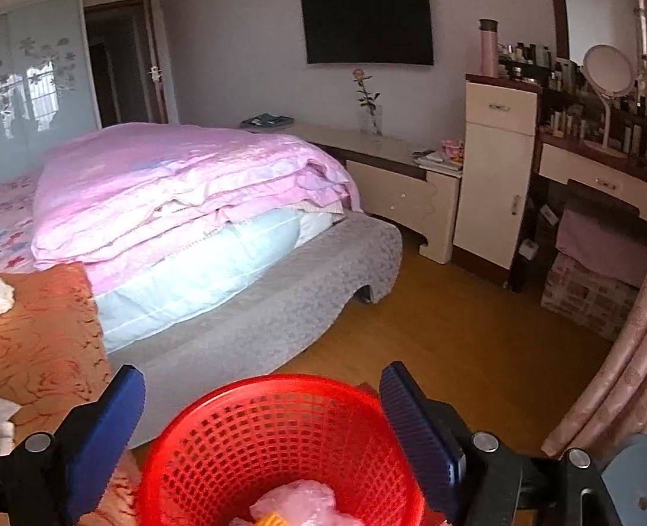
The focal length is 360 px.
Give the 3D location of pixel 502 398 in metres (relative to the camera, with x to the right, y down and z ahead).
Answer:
(0.523, 0.371, 0.898)

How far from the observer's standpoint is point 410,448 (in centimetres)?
8.9

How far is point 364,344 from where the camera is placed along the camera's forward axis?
1.113 metres

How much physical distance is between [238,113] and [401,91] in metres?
1.753

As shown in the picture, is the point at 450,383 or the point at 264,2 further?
the point at 264,2

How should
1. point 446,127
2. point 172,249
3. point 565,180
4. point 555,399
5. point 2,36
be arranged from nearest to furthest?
point 172,249, point 555,399, point 565,180, point 446,127, point 2,36

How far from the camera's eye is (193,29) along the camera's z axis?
296.0cm

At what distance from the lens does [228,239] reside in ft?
2.795

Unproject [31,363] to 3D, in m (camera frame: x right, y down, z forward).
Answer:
(-0.253, 0.088, 0.235)

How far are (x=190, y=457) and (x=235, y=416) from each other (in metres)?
0.055

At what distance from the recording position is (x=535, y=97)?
3.155ft

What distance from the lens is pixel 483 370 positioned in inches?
39.37

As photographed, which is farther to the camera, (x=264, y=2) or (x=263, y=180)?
(x=264, y=2)

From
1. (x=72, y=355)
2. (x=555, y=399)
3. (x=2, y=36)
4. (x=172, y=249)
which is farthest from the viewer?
(x=2, y=36)

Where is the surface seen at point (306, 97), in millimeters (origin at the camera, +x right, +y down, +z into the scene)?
(-86, -1129, 2319)

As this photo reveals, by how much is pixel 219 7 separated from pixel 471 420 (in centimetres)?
338.5

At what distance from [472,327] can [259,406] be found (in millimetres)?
1040

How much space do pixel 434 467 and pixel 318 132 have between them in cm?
218.5

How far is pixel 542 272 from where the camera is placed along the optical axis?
1327 mm

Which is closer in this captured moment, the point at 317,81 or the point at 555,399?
the point at 555,399

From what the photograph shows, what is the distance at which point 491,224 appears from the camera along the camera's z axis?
1307 mm

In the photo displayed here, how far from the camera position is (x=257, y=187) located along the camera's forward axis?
90.7cm

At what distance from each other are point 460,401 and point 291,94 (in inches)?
88.53
